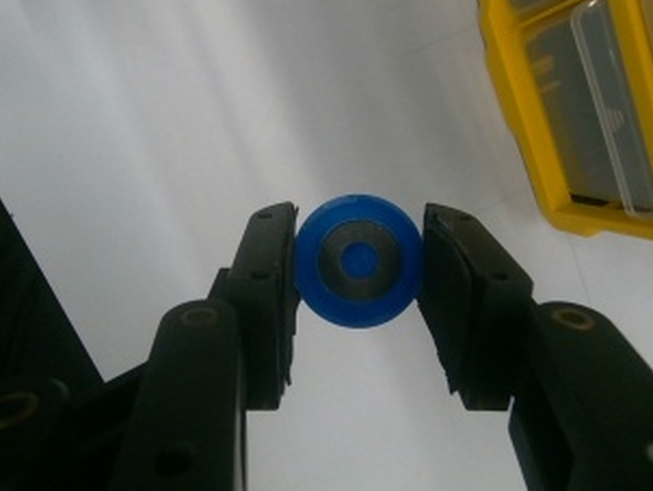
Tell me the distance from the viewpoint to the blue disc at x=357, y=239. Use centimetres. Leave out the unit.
8.9
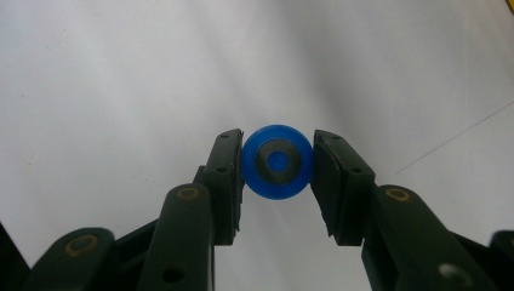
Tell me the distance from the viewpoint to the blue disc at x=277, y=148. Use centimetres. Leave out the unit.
9.0
